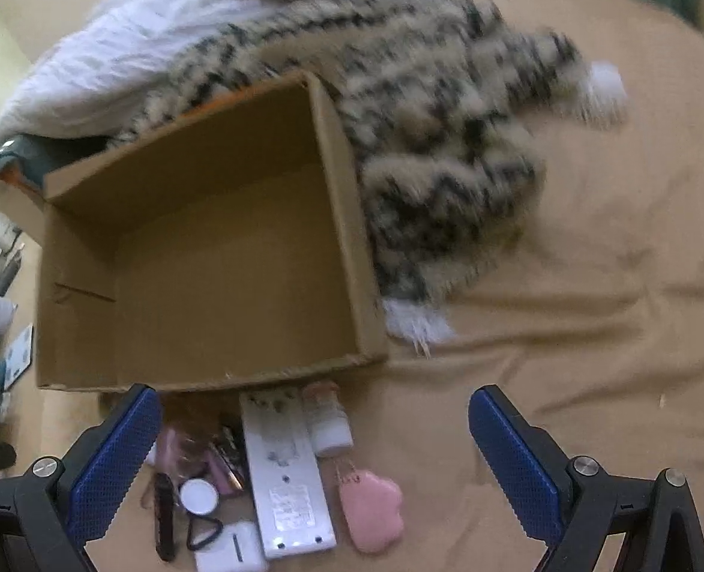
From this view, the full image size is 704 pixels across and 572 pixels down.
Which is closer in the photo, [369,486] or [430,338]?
[369,486]

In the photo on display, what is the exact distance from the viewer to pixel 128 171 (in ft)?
0.861

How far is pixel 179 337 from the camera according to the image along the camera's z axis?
31.0 cm

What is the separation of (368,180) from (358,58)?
0.219 metres

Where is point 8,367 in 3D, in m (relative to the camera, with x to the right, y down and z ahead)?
(-1.570, 0.385, 1.116)

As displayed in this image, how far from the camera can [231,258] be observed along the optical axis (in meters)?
0.316

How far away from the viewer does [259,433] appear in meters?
0.230

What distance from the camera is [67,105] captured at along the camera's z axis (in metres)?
0.405

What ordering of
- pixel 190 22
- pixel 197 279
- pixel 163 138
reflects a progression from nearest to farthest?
pixel 163 138, pixel 197 279, pixel 190 22

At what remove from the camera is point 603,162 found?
285 millimetres

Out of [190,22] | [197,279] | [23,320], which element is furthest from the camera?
[23,320]

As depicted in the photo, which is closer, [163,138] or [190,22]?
[163,138]

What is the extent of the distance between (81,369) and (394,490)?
29.5cm

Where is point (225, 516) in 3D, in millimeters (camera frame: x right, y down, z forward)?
(-89, 170, 221)

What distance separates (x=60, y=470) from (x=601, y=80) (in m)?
0.512

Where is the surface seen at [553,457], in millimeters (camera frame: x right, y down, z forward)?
(48, 40, 71)

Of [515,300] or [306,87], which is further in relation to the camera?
[515,300]

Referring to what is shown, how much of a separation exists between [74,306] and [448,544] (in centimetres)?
36.9

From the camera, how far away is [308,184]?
1.025ft

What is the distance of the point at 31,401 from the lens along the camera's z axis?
0.977 m

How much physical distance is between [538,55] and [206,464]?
0.507 metres

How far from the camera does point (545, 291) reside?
9.69 inches

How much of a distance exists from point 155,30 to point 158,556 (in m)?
1.044
